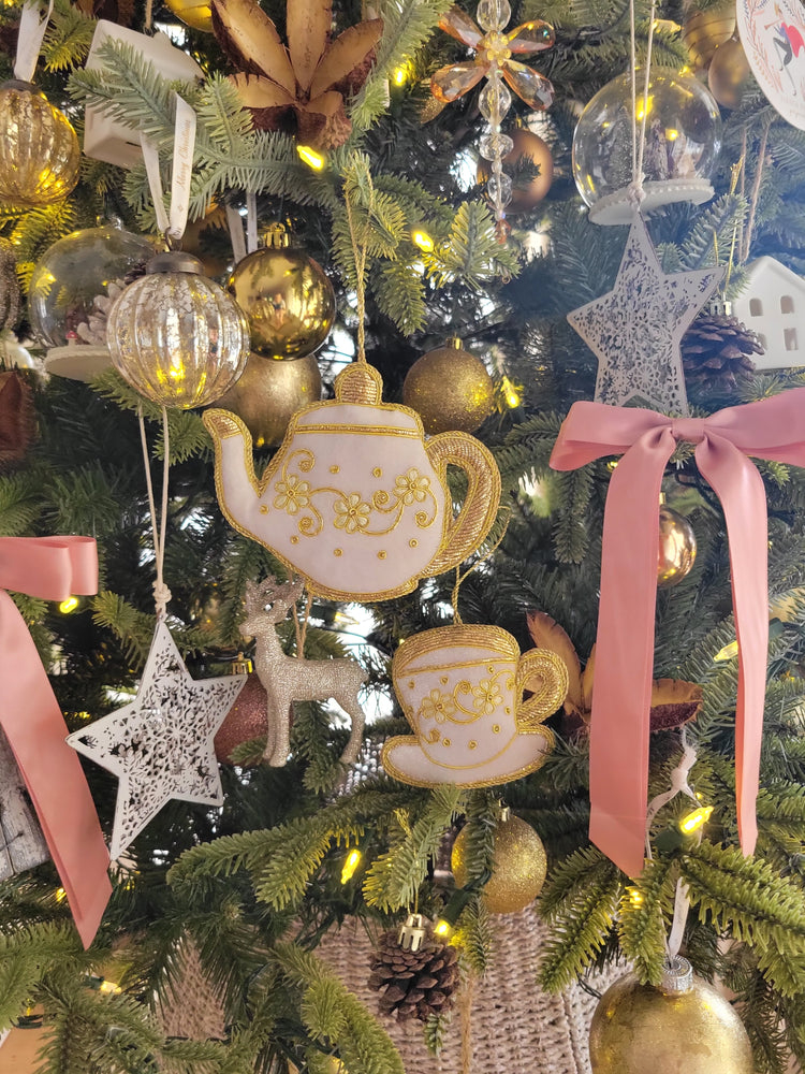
Depth to the filigree star ornament located at (161, 740), please. No need to be exact. Answer in a sentence.
Answer:
The camera is 0.62 m from the filigree star ornament located at (161, 740).
Looking at the picture, what's the actual width of the filigree star ornament located at (161, 740)? No need to be exact. Tell me briefly.
Answer:
0.06 m wide.
width check, the clear glass bauble located at (177, 334) vs 0.1 m: is it wider
Answer:
Nope.
what length is the snow globe ornament located at (82, 295)
No need to be exact. Tell me briefly.
Answer:
close to 0.08 m
How long is it, the glitter deer ornament located at (296, 671)? No need to be exact. Answer in a sentence.
Answer:
It's about 0.10 m long.
